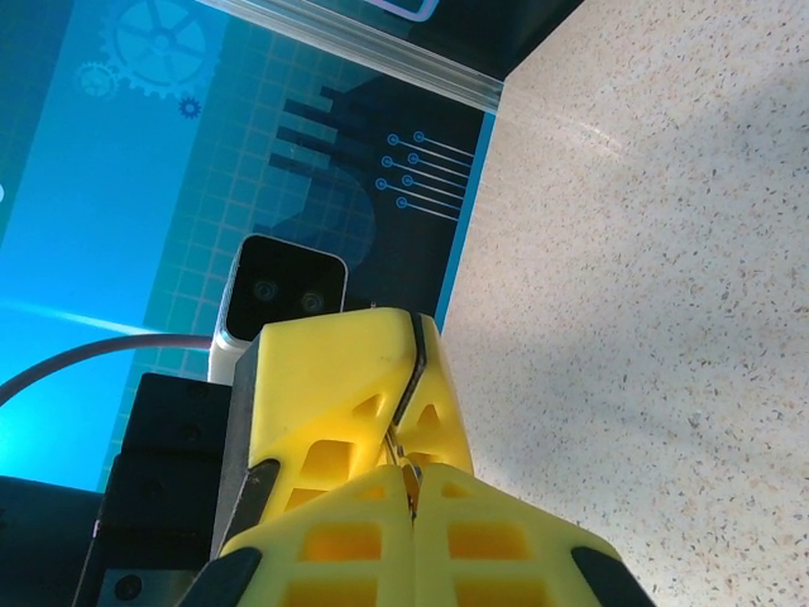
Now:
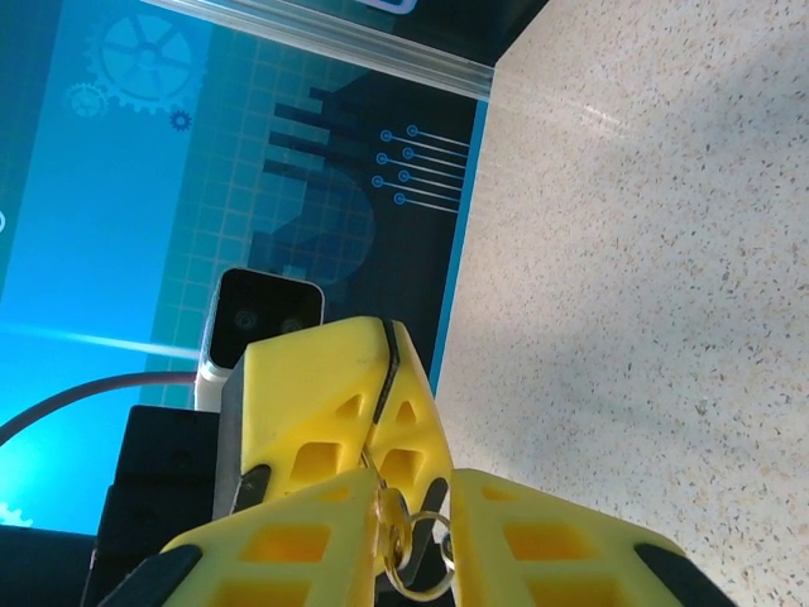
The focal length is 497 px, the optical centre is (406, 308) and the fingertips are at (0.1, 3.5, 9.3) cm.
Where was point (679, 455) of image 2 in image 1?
[670, 466]
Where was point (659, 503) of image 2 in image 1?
[647, 512]
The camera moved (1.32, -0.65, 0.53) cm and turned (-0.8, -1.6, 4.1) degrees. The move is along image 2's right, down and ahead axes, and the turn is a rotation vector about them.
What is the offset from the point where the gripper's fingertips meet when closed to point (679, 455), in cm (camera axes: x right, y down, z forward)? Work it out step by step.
Match in image 1: (670, 466)
Lens distortion: small
Without the rotation = (670, 466) rotated by (0.8, 1.6, -4.1) degrees = (698, 441)
Parallax in x = 698 - 679 = 19 px
Pixels from centre = 698 - 406 = 292 px
Depth = (focal length * move right - pixels from centre * move ahead) / parallax = (497 * 1.32 - 292 * 0.53) / 19 = (656.04 - 154.76) / 19 = 501.28 / 19 = 26.4 cm
Right of the camera ≈ 14.7 cm
Down from the camera ≈ 7.9 cm
Offset = (right, down, depth) - fingertips = (14.7, 7.9, 26.4) - (0.1, 3.5, 9.3) = (14.6, 4.4, 17.1) cm
If I closed now, would that point be between the fingertips? no
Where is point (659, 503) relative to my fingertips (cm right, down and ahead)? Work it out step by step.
Match in image 1: (647, 512)
Lens distortion: small
Without the rotation = (647, 512) rotated by (0.8, 1.6, -4.1) degrees = (677, 488)
Parallax in x = 677 - 659 = 18 px
Pixels from centre = 677 - 406 = 271 px
Depth = (focal length * move right - pixels from centre * move ahead) / parallax = (497 * 1.32 - 271 * 0.53) / 18 = (656.04 - 143.63) / 18 = 512.41 / 18 = 28.5 cm
Right of the camera ≈ 14.7 cm
Down from the camera ≈ 11.3 cm
Offset = (right, down, depth) - fingertips = (14.7, 11.3, 28.5) - (0.1, 3.5, 9.3) = (14.6, 7.8, 19.2) cm
If I closed now, would that point be between the fingertips? no
